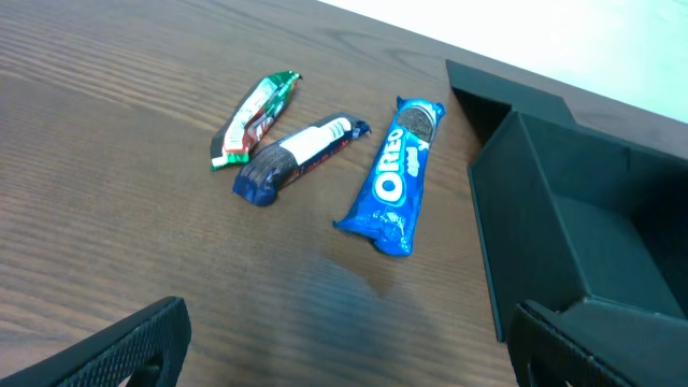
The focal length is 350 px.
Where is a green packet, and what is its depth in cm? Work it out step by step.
Position in the image: (266, 100)
Edges: (237, 109), (267, 130)
Apparent size = √((267 - 237)² + (130 - 109)²) = 37 px
Actual size ≈ 3.2 cm
Depth = focal length × actual size / apparent size = 350 × 3.2 / 37 = 30.3 cm
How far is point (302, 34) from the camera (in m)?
0.457
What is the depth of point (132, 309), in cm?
19.7
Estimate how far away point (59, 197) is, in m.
0.227
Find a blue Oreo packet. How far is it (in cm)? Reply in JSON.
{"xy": [381, 218], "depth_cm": 24.9}
